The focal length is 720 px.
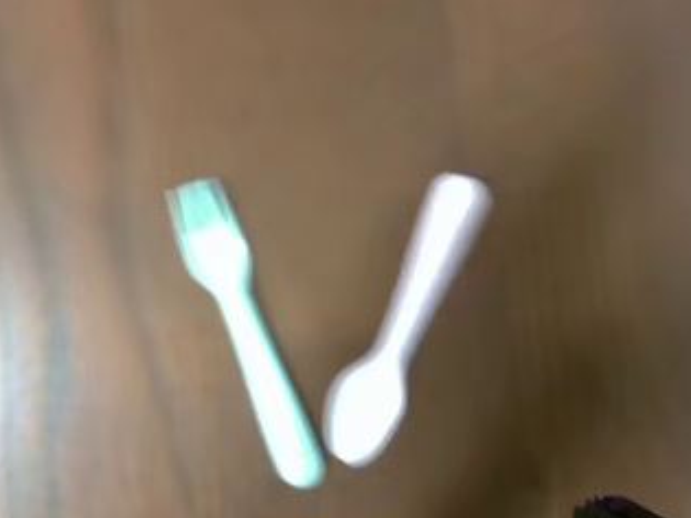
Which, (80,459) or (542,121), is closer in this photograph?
(80,459)

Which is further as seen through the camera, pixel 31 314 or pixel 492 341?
pixel 492 341

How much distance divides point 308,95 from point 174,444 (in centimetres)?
19.3

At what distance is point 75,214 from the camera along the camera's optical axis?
1.116 feet

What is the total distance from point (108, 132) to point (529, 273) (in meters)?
0.24

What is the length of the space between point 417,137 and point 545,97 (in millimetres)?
78

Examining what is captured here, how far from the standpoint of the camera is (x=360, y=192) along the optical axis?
1.257 ft

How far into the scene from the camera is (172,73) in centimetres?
36.0

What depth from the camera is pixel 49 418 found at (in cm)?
32.9

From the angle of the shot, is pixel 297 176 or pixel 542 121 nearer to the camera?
pixel 297 176

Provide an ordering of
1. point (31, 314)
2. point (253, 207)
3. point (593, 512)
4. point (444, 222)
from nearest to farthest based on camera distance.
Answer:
point (593, 512) < point (31, 314) < point (253, 207) < point (444, 222)

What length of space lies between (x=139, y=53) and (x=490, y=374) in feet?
0.82

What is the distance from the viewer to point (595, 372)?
1.358ft

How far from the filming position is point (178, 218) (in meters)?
0.35

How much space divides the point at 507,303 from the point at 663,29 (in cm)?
18.5

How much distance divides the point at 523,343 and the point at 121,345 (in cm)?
21.4

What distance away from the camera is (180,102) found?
0.36 metres

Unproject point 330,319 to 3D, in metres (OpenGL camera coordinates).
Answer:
(-0.009, -0.031, -0.373)

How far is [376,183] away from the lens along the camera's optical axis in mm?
386

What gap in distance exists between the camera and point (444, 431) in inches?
15.21

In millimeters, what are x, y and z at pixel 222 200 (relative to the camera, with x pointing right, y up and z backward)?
(-64, 30, -362)

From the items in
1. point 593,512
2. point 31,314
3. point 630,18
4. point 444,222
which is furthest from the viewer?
point 630,18

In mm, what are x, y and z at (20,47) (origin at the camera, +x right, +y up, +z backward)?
(-162, 107, -338)
